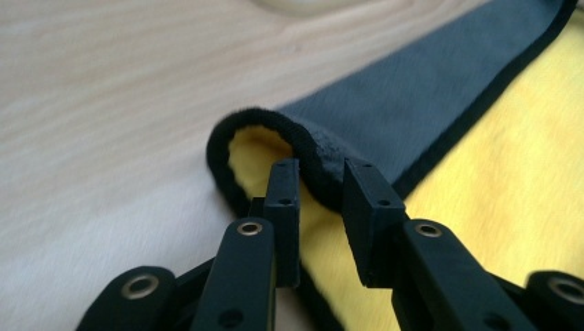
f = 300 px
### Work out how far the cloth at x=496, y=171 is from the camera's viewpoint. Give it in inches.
around 6.5 in

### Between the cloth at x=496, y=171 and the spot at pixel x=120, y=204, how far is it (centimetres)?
around 19.0 cm

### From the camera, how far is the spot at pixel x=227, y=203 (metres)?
around 0.119 m

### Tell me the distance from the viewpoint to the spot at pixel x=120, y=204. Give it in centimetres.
around 12.1 cm

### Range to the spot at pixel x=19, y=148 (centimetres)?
around 12.8 cm

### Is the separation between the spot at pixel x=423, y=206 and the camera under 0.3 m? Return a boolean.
true

